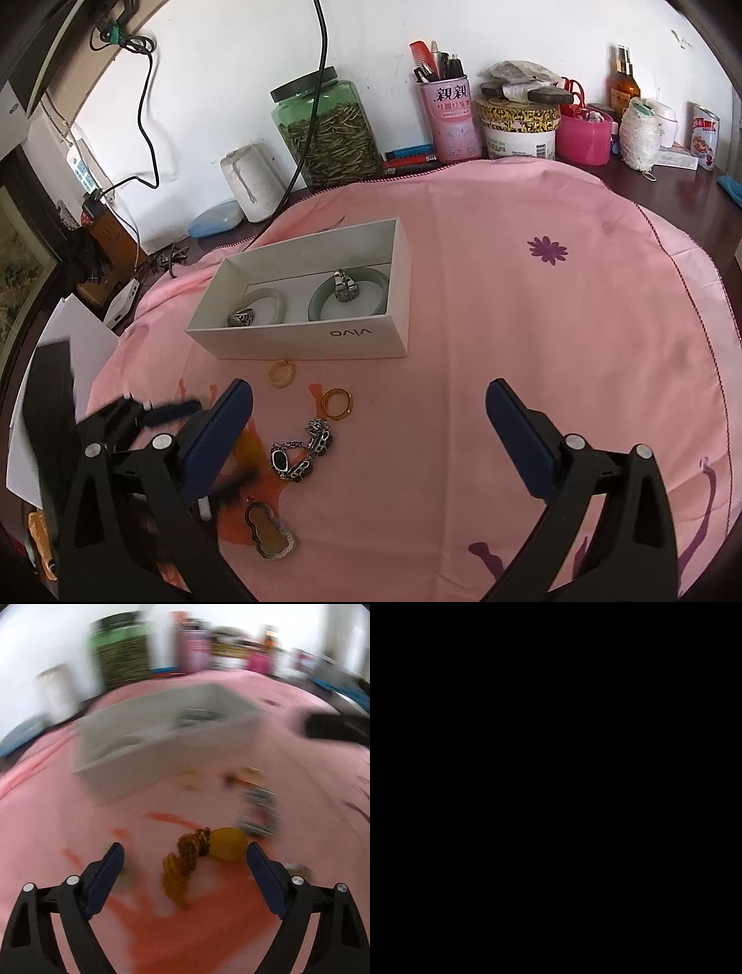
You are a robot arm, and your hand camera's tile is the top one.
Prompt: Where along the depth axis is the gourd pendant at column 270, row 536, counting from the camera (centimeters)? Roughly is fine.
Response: Estimated at 13 cm.

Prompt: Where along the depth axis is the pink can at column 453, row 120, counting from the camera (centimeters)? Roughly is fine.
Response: Estimated at 28 cm.

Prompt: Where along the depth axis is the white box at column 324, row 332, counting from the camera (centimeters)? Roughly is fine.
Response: Estimated at 17 cm.

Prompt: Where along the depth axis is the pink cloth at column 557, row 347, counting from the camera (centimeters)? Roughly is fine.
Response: Estimated at 15 cm.

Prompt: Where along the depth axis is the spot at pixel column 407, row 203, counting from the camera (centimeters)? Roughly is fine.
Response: Estimated at 30 cm.

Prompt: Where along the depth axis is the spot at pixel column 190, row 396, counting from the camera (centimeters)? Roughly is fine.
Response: Estimated at 23 cm.

